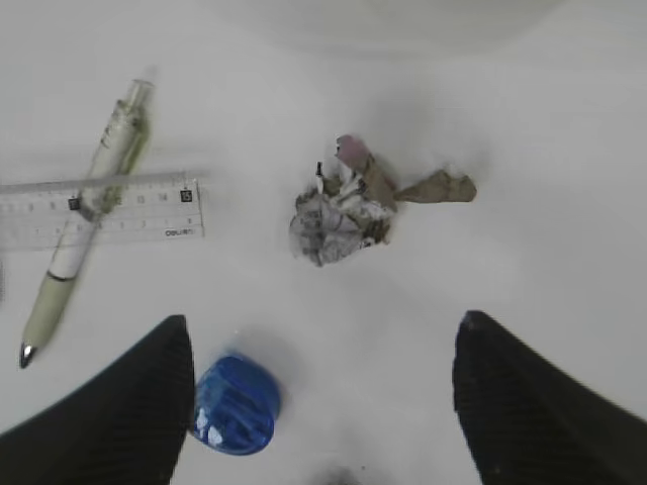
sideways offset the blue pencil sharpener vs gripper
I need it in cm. 3.6 to the left
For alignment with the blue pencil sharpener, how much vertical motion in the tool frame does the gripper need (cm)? 8.6 down
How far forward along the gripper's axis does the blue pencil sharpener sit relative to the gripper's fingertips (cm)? 7.0
